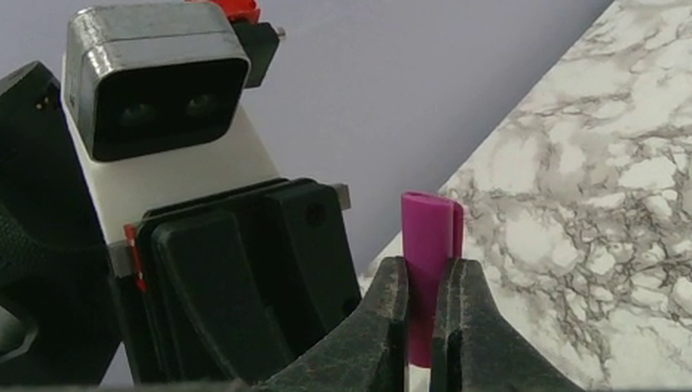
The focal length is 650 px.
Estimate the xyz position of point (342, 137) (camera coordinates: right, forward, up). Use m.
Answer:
(-0.001, 0.759, 0.068)

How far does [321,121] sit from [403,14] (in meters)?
0.157

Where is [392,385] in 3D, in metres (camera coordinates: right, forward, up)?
(0.006, 0.078, -0.023)

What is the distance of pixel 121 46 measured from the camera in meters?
0.179

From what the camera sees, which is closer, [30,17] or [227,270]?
[227,270]

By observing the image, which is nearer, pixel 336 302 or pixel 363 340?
pixel 363 340

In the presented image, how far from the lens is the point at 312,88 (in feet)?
2.414

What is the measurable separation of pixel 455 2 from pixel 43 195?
2.015 feet

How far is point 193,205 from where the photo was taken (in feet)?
0.669

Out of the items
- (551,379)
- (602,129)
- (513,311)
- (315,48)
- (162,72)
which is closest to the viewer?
(551,379)

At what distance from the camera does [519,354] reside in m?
0.086

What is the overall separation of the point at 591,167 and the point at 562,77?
7.57 inches

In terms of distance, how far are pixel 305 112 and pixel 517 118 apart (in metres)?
0.250

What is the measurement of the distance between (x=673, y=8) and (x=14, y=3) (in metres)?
0.668

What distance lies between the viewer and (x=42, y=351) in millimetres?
285

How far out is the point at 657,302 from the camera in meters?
0.437

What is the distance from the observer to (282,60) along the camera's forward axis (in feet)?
2.360

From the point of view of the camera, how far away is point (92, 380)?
0.298 metres

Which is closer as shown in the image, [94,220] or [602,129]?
[94,220]

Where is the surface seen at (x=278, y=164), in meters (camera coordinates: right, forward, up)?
(-0.071, 0.742, 0.036)

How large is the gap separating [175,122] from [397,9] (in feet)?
1.928

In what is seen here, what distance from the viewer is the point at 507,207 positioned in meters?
0.648

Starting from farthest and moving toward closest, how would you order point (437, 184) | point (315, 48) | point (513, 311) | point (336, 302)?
point (437, 184)
point (315, 48)
point (513, 311)
point (336, 302)
